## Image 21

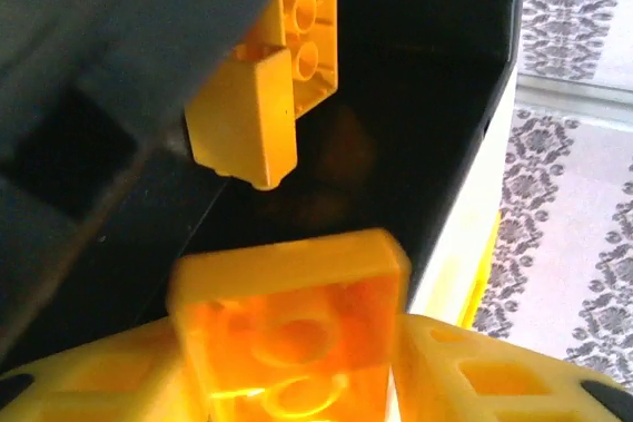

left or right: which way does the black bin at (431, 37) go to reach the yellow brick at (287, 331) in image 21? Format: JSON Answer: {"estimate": "left"}
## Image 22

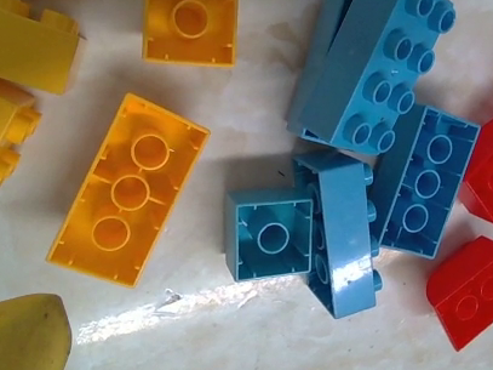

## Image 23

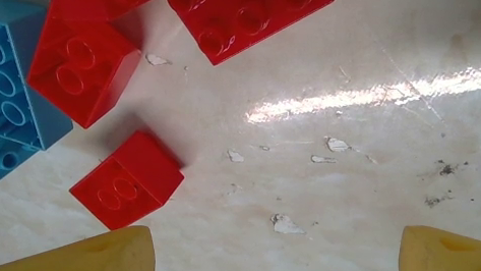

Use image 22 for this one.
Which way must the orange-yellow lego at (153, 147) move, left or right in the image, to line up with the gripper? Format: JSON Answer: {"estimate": "right"}
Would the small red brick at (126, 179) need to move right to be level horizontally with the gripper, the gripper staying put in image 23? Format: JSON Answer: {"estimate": true}
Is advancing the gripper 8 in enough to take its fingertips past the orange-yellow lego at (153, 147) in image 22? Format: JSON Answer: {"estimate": true}
